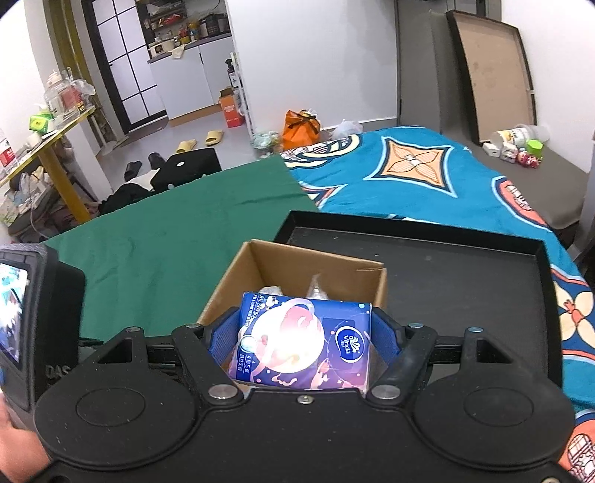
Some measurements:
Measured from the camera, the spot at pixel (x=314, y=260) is 256 mm away.
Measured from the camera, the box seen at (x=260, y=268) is 294 mm away.
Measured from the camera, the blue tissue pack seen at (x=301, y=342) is 111 mm away.
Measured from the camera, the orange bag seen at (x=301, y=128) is 1213 mm away.
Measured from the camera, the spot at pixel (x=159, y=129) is 2205 mm away.
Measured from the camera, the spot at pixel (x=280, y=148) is 1286 mm away.
